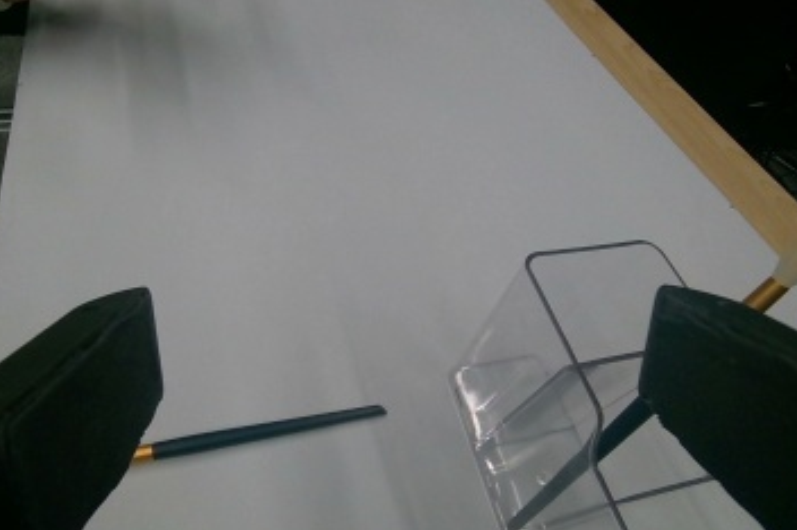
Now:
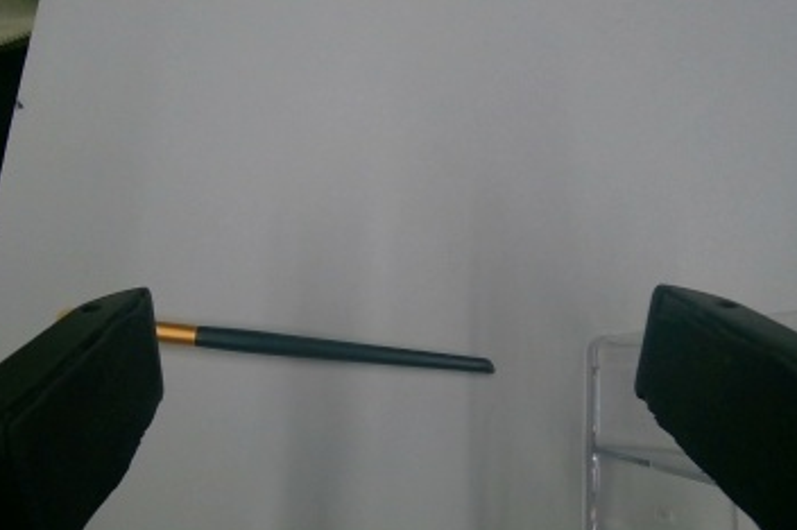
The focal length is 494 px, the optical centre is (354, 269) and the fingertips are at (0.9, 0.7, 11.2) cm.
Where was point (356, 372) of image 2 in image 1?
[284, 442]
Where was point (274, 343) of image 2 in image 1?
[215, 438]
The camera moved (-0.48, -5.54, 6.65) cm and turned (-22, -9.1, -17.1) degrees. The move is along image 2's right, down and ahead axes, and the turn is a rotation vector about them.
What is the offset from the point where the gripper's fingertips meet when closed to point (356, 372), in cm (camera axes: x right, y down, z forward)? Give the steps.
Same point in image 1: (284, 442)
Lens distortion: small
Corrected for the turn = (284, 442) rotated by (22, 9.1, 17.1) degrees = (347, 232)
Shift in y = 232 - 372 = -140 px
Pixels from centre = 232 - 269 = -37 px
Depth = (focal length * move down - pixels from centre * move ahead) / shift = (494 * (-5.54) - (-37) * 6.65) / (-140) = (-2736.76 - (-246.05)) / (-140) = -2490.71 / (-140) = 17.8 cm
Right of the camera = (x - centre x) * depth / focal length = (356 - 354) * 17.8 / 494 = 0.1 cm
Down from the camera = (y - centre y) * depth / focal length = (372 - 269) * 17.8 / 494 = 3.7 cm
Offset = (right, down, depth) - fingertips = (0.1, 3.7, 17.8) - (0.9, 0.7, 11.2) = (-0.8, 3.0, 6.6) cm
Is that point where the fingertips would close? no
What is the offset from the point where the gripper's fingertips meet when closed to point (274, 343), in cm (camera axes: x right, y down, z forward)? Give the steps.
Same point in image 1: (215, 438)
Lens distortion: small
Corrected for the turn = (215, 438) rotated by (22, 9.1, 17.1) degrees = (287, 209)
Shift in y = 209 - 343 = -134 px
Pixels from centre = 209 - 269 = -60 px
Depth = (focal length * move down - pixels from centre * move ahead) / shift = (494 * (-5.54) - (-60) * 6.65) / (-134) = (-2736.76 - (-399)) / (-134) = -2337.76 / (-134) = 17.4 cm
Right of the camera = (x - centre x) * depth / focal length = (274 - 354) * 17.4 / 494 = -2.8 cm
Down from the camera = (y - centre y) * depth / focal length = (343 - 269) * 17.4 / 494 = 2.6 cm
Offset = (right, down, depth) - fingertips = (-2.8, 2.6, 17.4) - (0.9, 0.7, 11.2) = (-3.7, 1.9, 6.2) cm
Is that point where the fingertips would close? no
